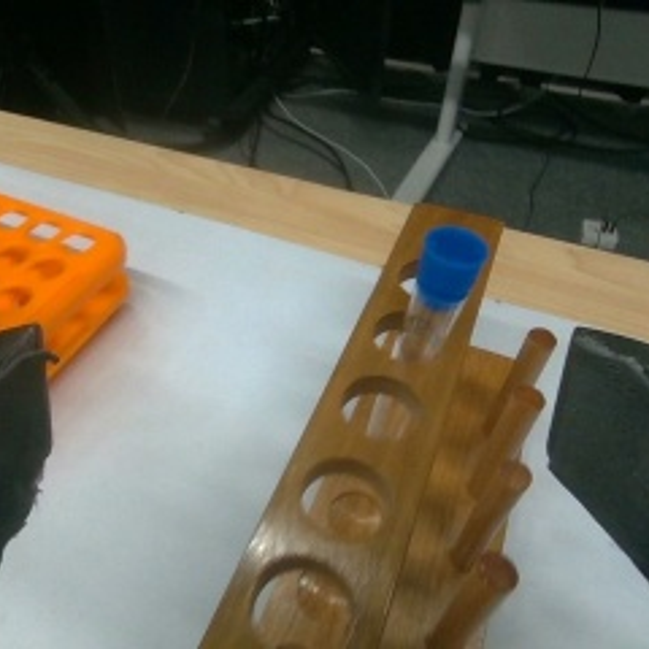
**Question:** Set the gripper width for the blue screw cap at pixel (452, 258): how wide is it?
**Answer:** around 1.5 cm

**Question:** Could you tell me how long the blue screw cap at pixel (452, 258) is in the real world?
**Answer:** around 2.1 cm

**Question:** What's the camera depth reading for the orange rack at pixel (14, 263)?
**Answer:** around 28.9 cm

